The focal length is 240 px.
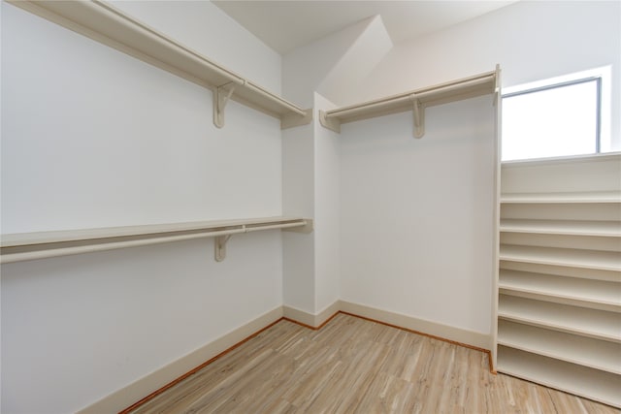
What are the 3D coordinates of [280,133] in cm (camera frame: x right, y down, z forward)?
(-29, -72, 235)

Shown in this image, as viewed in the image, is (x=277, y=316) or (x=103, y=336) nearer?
(x=103, y=336)

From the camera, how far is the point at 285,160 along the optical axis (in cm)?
234

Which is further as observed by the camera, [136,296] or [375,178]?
[375,178]

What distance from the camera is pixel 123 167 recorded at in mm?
1312

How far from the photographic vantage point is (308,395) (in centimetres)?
145

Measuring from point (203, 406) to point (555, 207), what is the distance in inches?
103

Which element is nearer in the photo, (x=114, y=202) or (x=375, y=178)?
(x=114, y=202)

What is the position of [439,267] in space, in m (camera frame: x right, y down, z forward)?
(1.09, 0.51, 2.03)

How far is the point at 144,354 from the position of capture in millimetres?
1395

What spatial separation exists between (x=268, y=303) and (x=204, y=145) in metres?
1.49

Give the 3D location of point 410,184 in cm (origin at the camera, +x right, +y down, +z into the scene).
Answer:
(90, -20, 214)

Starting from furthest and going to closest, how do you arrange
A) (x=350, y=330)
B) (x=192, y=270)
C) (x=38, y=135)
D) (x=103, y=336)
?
(x=350, y=330) > (x=192, y=270) > (x=103, y=336) > (x=38, y=135)

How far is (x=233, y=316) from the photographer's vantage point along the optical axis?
6.32ft

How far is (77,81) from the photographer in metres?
1.16

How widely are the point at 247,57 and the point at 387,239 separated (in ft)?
6.73

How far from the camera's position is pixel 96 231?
3.64 ft

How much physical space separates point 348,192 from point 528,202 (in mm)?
1382

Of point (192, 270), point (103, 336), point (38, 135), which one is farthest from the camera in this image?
point (192, 270)

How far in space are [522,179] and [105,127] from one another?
8.75ft

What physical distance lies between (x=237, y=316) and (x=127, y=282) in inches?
35.2

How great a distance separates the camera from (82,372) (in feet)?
3.86

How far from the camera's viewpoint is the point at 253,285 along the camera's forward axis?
6.89ft
